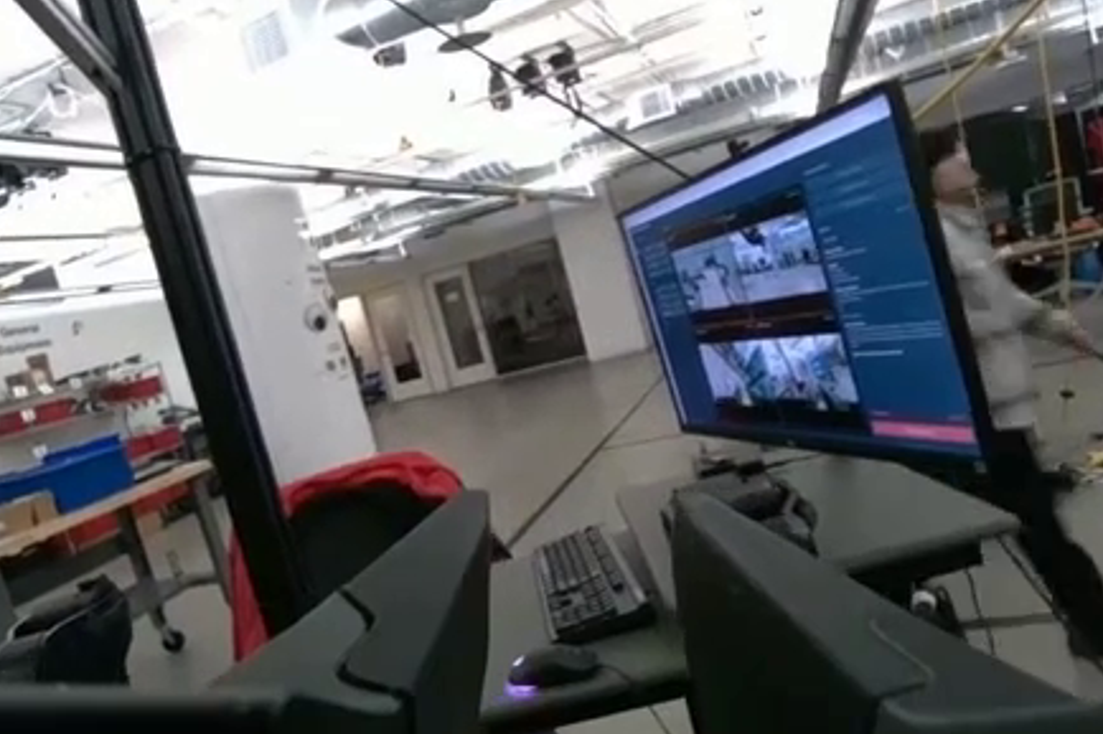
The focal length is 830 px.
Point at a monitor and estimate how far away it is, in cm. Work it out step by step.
Pixel: (789, 255)
Endpoints: (758, 149), (848, 451)
Apparent size = sqrt((848 - 758)^2 + (451 - 149)^2) = 315 px
Real size ≈ 41.3 cm
Depth = focal length * real size / apparent size = 830 * 41.3 / 315 = 108.8 cm
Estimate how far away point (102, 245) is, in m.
5.655
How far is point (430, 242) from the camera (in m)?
5.847
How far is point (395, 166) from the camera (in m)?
5.619
